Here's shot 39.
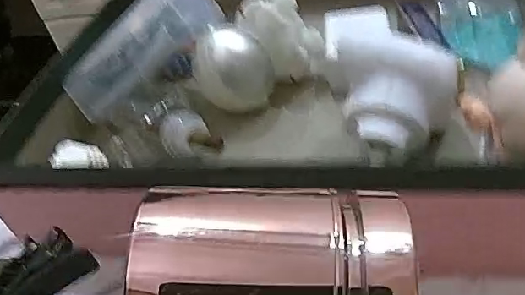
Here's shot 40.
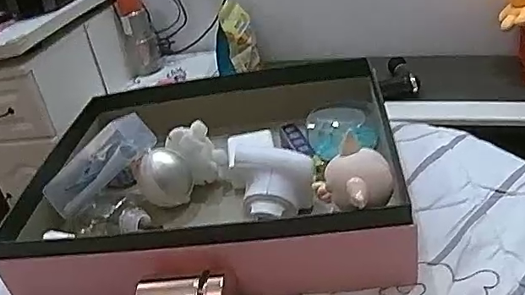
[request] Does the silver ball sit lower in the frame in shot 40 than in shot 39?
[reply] yes
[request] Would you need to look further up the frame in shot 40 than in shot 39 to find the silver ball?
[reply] no
